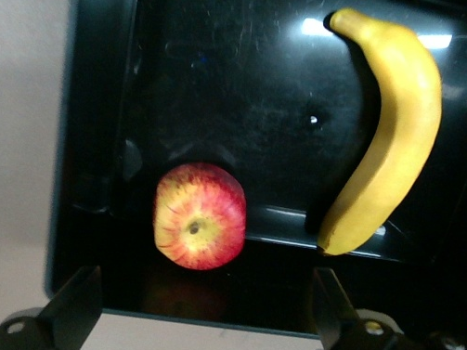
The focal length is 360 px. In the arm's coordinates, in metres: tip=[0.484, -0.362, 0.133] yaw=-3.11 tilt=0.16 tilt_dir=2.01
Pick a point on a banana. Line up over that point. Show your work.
Banana: pixel (390, 128)
Where the gripper would land: (206, 221)
Gap right in the picture ≈ 0.138 m
Gap up in the picture ≈ 0.050 m
Picture right, in the arm's axes = (cos(yaw), sin(yaw)) = (cos(-3.11), sin(-3.11)) = (-1.000, -0.032)
Picture up, in the arm's axes = (-sin(yaw), cos(yaw)) = (0.032, -1.000)
Move = gap right * picture right + gap up * picture up = 0.138 * (-1.000, -0.032) + 0.050 * (0.032, -1.000) = (-0.136, -0.054) m
Target = tip + move = (0.484, -0.362) + (-0.136, -0.054) = (0.348, -0.416) m
Distance to move = sqrt((-0.136)^2 + (-0.054)^2) = 0.146 m
Lined up already (within 0.02 m)? 0.146 >= 0.02, so no
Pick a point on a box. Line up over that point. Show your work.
Box: pixel (236, 65)
Where the gripper would land: (206, 221)
Gap right in the picture ≈ 0.027 m
Gap up in the picture ≈ 0.097 m
Picture right, in the arm's axes = (cos(yaw), sin(yaw)) = (cos(-3.11), sin(-3.11)) = (-1.000, -0.032)
Picture up, in the arm's axes = (-sin(yaw), cos(yaw)) = (0.032, -1.000)
Move = gap right * picture right + gap up * picture up = 0.027 * (-1.000, -0.032) + 0.097 * (0.032, -1.000) = (-0.024, -0.098) m
Target = tip + move = (0.484, -0.362) + (-0.024, -0.098) = (0.460, -0.460) m
Distance to move = sqrt((-0.024)^2 + (-0.098)^2) = 0.101 m
Lined up already (within 0.02 m)? 0.101 >= 0.02, so no
